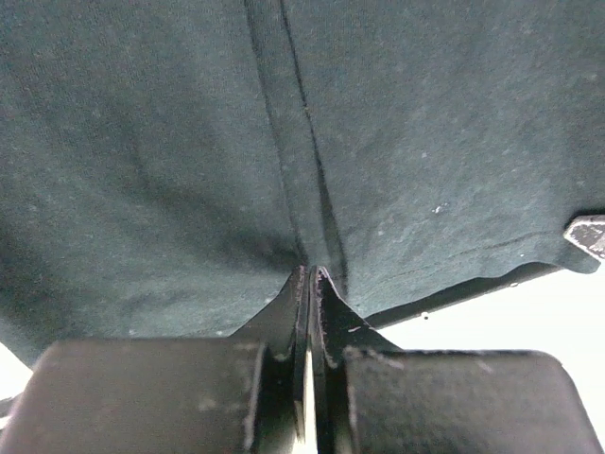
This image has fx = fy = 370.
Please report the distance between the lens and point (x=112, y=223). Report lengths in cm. 12.8cm
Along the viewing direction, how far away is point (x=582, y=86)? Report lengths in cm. 13.8cm
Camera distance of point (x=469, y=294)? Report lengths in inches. 7.9in
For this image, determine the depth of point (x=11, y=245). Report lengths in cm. 12.3cm
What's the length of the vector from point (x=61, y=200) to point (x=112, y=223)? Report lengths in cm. 1.7cm
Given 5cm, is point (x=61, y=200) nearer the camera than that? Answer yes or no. no
